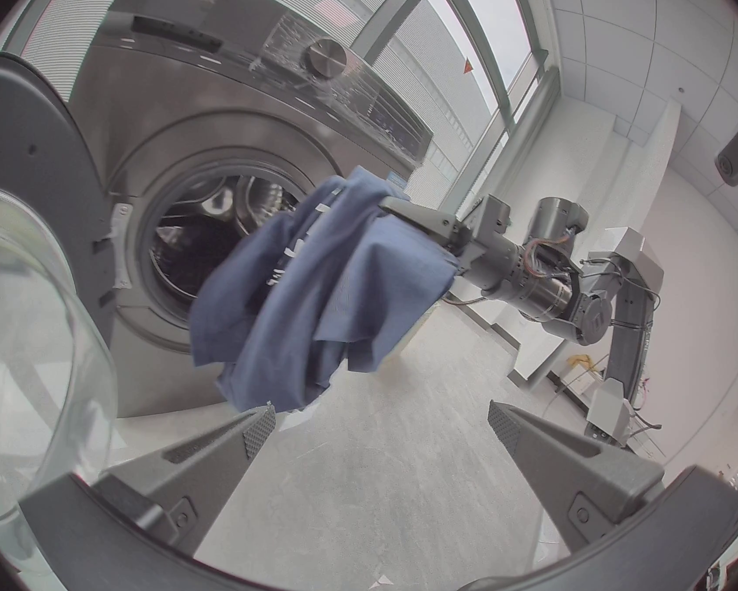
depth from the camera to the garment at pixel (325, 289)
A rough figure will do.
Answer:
21 cm
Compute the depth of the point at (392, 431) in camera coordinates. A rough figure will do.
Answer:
75 cm
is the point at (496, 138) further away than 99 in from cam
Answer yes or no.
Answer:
no
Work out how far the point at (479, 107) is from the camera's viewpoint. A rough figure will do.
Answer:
142 cm
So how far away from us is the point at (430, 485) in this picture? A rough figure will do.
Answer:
61 cm
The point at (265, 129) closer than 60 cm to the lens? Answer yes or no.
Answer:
yes
